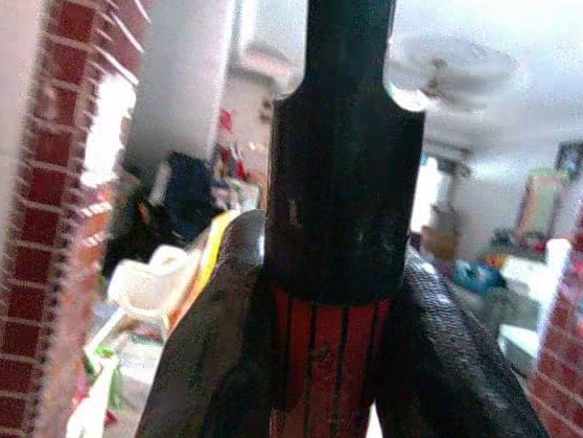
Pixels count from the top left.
Between the surface at <279, 329> and the surface at <547, 423>, the more distant from the lens is the surface at <547, 423>.
Between the surface at <19, 136> and the surface at <337, 395>, the more distant from the lens is the surface at <19, 136>.
Between the surface at <407, 343> and the surface at <53, 167>, the more distant from the lens is the surface at <53, 167>.
